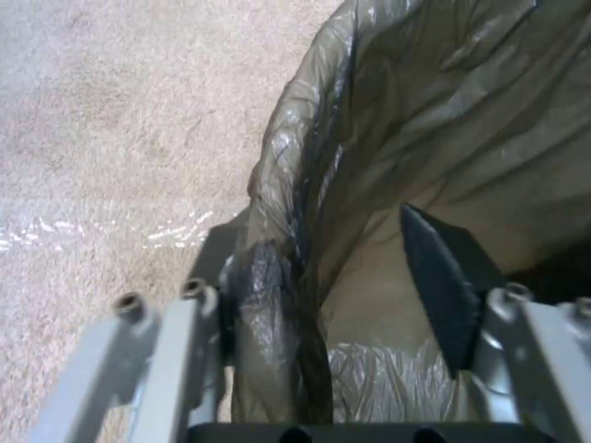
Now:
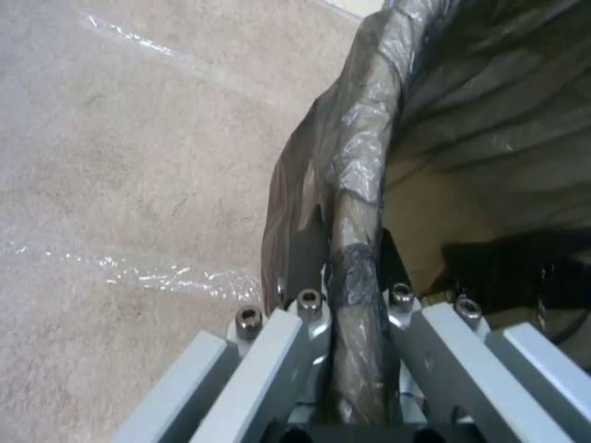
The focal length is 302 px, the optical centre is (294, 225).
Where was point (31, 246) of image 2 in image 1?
[15, 220]
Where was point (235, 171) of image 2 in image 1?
[264, 69]
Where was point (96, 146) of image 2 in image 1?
[83, 78]
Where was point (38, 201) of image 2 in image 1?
[20, 163]
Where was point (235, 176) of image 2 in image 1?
[265, 75]
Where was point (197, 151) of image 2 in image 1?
[210, 53]
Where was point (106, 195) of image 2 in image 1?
[100, 138]
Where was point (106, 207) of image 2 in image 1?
[100, 153]
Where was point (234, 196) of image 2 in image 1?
[265, 102]
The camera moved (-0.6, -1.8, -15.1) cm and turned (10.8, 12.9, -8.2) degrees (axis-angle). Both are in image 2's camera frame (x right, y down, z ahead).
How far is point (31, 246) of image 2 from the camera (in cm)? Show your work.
Same point in image 1: (15, 220)
Lens distortion: small
Without the rotation = (15, 220) rotated by (-10.8, -12.9, 8.2) degrees = (-148, 226)
Disparity in x = -148 - 31 = -179 px
Pixels from centre = -148 - 294 = -442 px
Depth = (focal length × move right - pixels from centre × move ahead) / disparity = (302 × (-0.6) - (-442) × (-15.1)) / (-179) = (-181.2 - 6674.2) / (-179) = -6855.4 / (-179) = 38.3 cm
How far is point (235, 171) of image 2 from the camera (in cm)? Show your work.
Same point in image 1: (264, 69)
Lens distortion: small, but non-square pixels can throw off triangulation
Estimated depth ≈ 57.1 cm
